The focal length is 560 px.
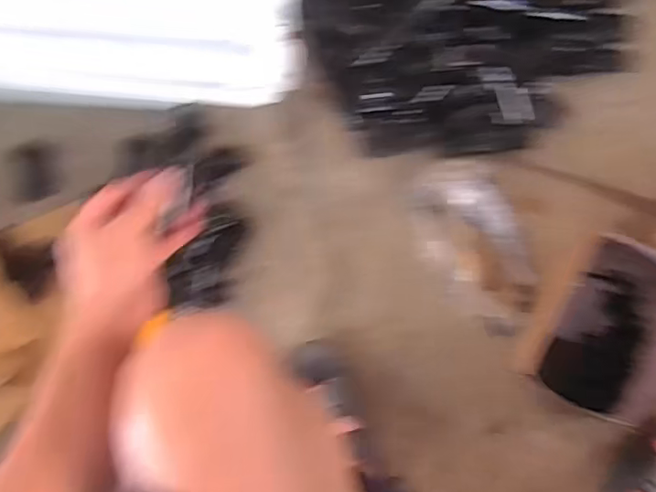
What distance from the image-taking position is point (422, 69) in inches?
28.41

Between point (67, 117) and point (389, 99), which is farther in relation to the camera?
point (67, 117)

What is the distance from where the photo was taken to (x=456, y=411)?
2.318ft

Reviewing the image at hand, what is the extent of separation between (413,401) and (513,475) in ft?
0.492

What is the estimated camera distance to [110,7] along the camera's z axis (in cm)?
69.7

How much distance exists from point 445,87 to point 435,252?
21.7cm

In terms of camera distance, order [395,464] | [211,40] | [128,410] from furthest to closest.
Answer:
[395,464] > [211,40] > [128,410]

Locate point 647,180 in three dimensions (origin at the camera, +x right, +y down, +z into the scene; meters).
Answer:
(0.407, -0.084, 0.694)

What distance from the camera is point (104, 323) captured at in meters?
0.444

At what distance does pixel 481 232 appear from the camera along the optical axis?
2.316 ft

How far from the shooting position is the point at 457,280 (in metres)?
0.714

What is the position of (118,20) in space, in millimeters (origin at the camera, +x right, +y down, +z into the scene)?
(-256, -277, 699)

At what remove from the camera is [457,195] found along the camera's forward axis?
715mm

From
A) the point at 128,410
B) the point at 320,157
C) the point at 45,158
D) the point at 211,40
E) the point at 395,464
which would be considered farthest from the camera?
the point at 45,158

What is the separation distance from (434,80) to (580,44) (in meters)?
0.201

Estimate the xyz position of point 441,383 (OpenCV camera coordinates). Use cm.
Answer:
(14.6, 17.7, 71.2)

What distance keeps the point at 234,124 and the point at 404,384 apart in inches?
16.73

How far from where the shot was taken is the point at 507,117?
0.737 m

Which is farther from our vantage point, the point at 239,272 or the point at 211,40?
the point at 239,272

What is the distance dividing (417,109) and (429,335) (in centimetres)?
29.8

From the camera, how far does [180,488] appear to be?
0.324 meters

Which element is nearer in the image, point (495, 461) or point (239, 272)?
point (495, 461)

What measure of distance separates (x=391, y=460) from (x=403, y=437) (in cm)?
3.3
